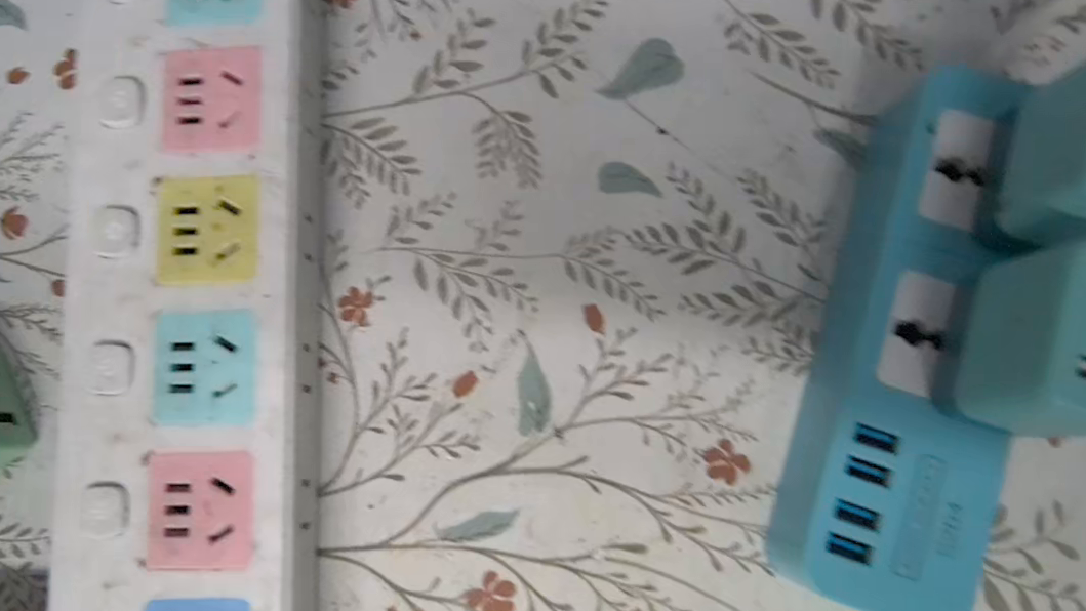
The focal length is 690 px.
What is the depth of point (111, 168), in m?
0.231
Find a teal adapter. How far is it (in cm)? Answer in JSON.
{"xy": [1064, 340], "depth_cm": 16.0}
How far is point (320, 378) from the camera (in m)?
0.245
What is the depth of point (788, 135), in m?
0.247
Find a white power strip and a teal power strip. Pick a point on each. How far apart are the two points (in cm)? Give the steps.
White power strip: pixel (183, 545), depth ≈ 21.5 cm
Teal power strip: pixel (887, 498), depth ≈ 20.2 cm
Offset in the image plane ≈ 21.2 cm
Depth offset = 21.5 − 20.2 = 1.3 cm
Distance = √(offset in the image plane² + depth offset²) = √(21.2² + 1.3²) = 21.2 cm
